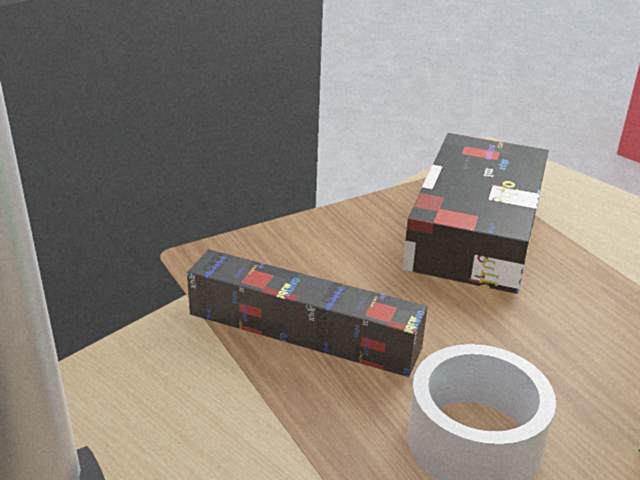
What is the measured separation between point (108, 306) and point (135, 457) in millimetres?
525

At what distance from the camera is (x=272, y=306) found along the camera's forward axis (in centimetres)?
66.6

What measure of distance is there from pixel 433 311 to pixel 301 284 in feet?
0.413

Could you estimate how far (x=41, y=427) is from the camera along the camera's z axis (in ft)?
1.175

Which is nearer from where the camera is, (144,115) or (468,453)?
(468,453)

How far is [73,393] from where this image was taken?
24.69 inches

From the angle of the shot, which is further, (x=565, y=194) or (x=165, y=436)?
(x=565, y=194)

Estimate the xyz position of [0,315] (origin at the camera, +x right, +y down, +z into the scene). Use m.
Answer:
(-0.124, 0.029, 0.326)

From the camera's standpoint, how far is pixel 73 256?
100.2cm

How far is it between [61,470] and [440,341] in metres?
0.381

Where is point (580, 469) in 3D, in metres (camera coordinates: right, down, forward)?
(0.180, 0.159, 0.580)

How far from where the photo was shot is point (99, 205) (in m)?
1.000

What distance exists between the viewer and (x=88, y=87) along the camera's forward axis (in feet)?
3.022

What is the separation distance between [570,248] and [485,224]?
0.125m

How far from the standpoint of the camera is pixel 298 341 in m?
0.675

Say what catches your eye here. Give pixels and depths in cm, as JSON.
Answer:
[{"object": "box", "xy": [476, 213], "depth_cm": 75.1}]

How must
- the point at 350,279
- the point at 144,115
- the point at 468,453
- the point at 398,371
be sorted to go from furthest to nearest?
the point at 144,115, the point at 350,279, the point at 398,371, the point at 468,453

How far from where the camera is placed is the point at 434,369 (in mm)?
592
